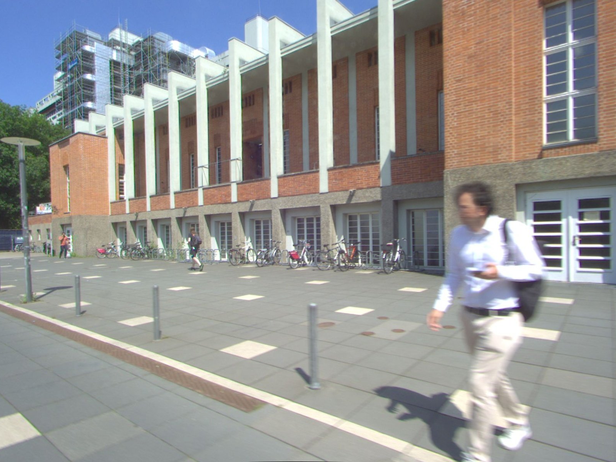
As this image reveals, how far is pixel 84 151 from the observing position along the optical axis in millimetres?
27892

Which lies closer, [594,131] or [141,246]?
[594,131]

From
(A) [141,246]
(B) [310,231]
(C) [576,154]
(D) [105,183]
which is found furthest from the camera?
(D) [105,183]

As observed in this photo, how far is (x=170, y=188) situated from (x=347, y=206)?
17644 mm

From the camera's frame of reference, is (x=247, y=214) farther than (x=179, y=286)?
Yes

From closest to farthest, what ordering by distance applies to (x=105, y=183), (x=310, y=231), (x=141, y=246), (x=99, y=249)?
(x=310, y=231) → (x=141, y=246) → (x=99, y=249) → (x=105, y=183)

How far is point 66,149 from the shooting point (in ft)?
97.7

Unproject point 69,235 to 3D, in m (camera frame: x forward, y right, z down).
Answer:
(30.64, -19.77, 0.33)

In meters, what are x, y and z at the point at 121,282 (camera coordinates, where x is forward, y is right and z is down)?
(12.45, -6.26, 1.65)

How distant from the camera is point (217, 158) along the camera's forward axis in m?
25.4

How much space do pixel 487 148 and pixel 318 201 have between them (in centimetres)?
766

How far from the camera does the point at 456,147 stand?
11.3 metres

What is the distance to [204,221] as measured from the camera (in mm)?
22046

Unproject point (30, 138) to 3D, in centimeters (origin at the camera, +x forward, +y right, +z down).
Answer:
(891, -670, -215)

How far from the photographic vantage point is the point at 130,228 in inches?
1079

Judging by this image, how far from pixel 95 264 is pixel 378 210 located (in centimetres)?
1521

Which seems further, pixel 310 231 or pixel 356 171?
pixel 310 231

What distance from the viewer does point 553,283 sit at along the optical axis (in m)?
2.39

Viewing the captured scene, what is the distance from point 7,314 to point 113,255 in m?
19.2

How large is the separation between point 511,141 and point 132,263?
18273 mm

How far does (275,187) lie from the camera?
728 inches

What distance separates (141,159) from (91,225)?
6.62 meters

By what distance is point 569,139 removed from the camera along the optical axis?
1001cm
